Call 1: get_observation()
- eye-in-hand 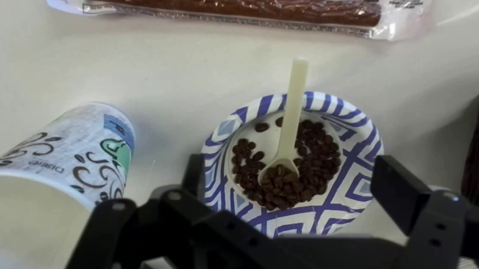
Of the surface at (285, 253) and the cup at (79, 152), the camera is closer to the surface at (285, 253).
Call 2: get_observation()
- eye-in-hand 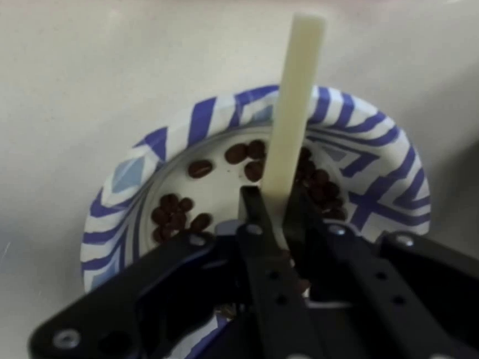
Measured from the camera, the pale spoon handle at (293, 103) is 13.8 cm away.
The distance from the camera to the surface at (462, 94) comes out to 20.1 cm.
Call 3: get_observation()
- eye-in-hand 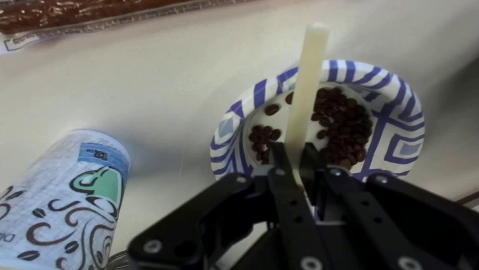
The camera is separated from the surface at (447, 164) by 25.5 cm.
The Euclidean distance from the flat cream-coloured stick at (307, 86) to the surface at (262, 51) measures 5.8 cm.
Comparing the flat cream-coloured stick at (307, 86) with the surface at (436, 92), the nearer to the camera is the flat cream-coloured stick at (307, 86).
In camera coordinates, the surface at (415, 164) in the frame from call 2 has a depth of 16.8 cm.
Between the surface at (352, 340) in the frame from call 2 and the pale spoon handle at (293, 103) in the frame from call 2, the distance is 7.8 cm.
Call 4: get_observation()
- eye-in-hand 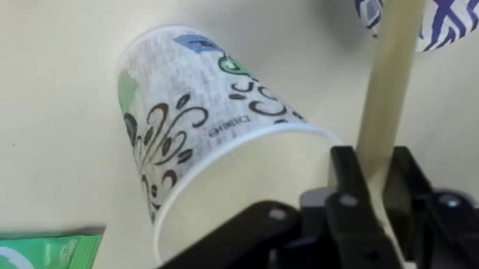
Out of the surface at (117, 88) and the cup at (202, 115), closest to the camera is the cup at (202, 115).
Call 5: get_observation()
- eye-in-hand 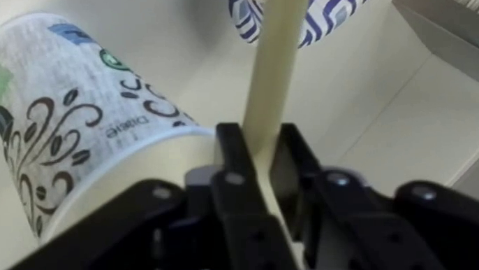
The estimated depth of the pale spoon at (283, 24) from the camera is 14.2 cm.
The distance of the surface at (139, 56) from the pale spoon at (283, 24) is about 17.9 cm.
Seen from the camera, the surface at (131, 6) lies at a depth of 27.5 cm.
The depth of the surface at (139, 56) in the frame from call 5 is 30.5 cm.
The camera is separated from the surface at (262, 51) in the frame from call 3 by 18.2 cm.
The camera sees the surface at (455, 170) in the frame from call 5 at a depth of 57.7 cm.
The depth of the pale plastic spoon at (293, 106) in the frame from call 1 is 21.3 cm.
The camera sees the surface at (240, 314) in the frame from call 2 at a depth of 9.5 cm.
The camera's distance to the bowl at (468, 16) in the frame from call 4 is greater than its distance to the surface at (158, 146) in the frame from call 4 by 11.4 cm.
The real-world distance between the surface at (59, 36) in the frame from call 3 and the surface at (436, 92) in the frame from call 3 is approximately 26.5 cm.
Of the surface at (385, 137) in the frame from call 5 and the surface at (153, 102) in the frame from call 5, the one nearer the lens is the surface at (153, 102) in the frame from call 5.
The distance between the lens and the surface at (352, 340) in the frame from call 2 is 8.8 cm.
